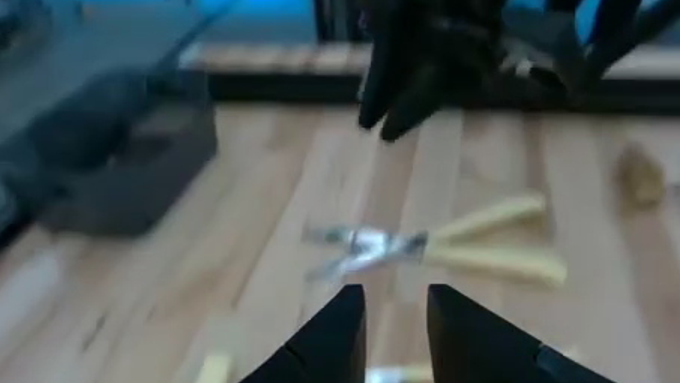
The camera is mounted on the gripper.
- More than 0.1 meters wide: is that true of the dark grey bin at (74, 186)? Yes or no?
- Yes
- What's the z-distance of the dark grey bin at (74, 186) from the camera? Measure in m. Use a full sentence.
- Looking through the camera, the dark grey bin at (74, 186) is about 0.401 meters away.
